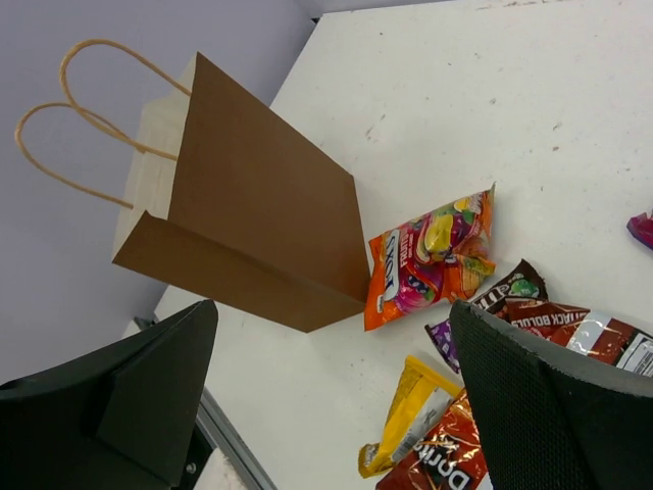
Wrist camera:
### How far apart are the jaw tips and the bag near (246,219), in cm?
Around 23.4 cm.

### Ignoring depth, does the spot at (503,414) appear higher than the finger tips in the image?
No.

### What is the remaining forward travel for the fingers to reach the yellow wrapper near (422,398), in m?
Around 0.055 m.

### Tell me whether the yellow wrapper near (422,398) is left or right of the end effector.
Right.

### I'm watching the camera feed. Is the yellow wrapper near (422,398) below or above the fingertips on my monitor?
Below.

